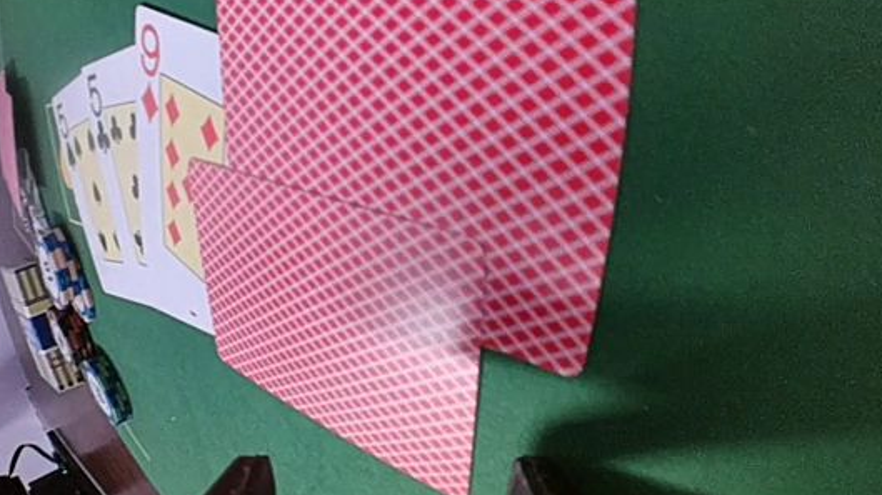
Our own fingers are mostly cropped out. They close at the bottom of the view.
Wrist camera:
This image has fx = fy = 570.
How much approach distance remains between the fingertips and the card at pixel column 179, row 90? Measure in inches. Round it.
3
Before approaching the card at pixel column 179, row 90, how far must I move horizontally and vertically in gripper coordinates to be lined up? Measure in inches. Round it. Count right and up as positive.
(-2, 2)
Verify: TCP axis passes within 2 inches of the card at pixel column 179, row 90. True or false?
False
